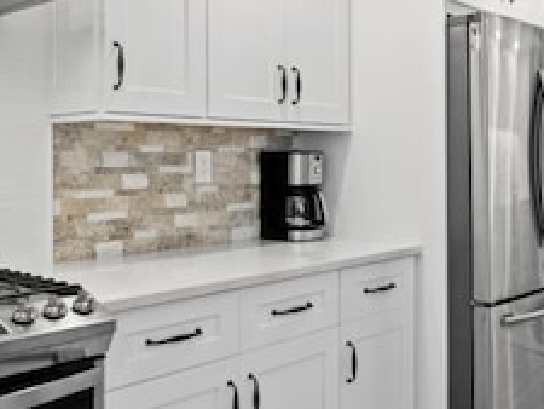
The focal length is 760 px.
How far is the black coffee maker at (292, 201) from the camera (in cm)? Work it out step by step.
Edge pixels: (292, 150), (292, 241)
Physical size ≈ 37.7 cm
Apparent size = 241 - 150 = 91 px
Depth = focal length * physical size / apparent size = 760 * 37.7 / 91 = 314.9 cm
